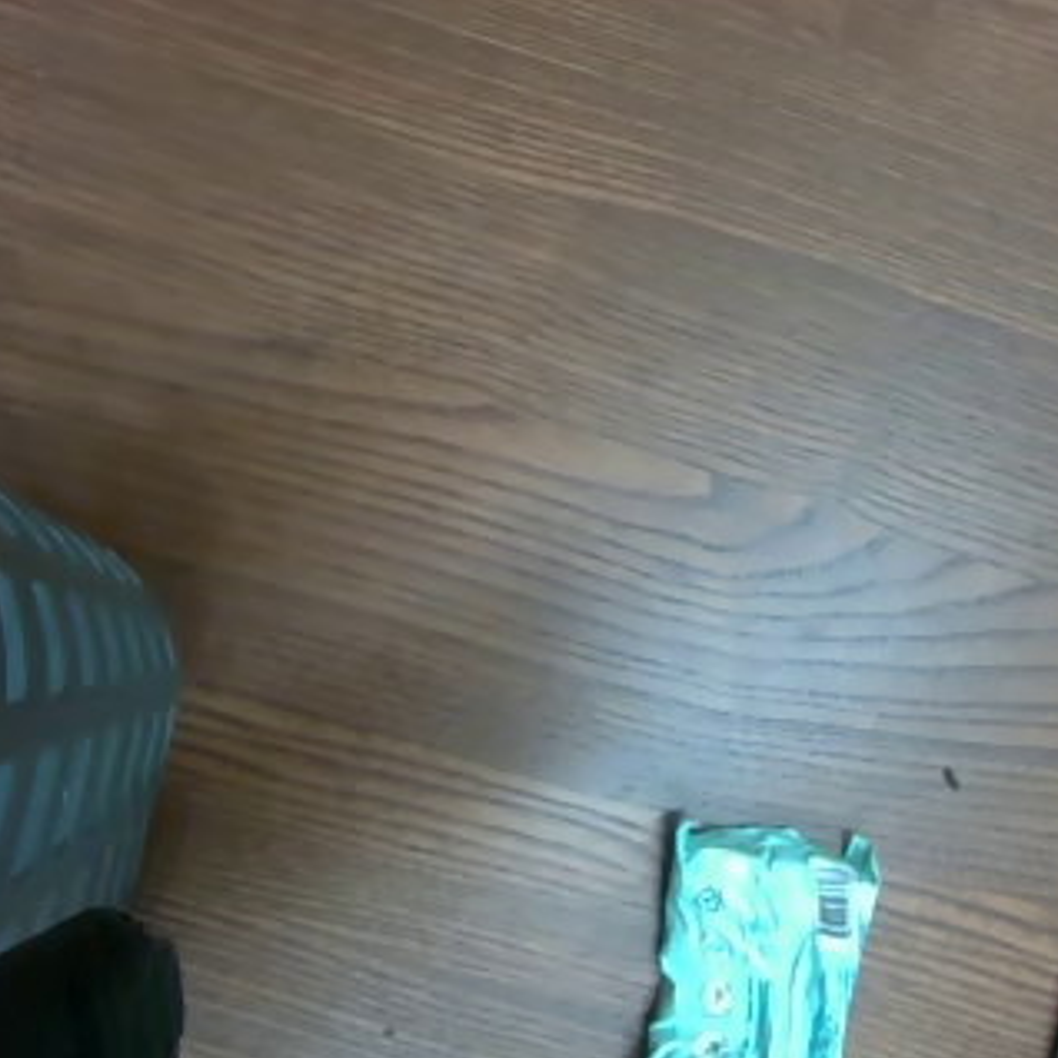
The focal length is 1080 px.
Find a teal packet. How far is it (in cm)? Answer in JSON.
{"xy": [766, 896], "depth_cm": 37.1}
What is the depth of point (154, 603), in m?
0.35
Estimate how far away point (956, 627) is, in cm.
41.0
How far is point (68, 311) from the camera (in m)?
0.36
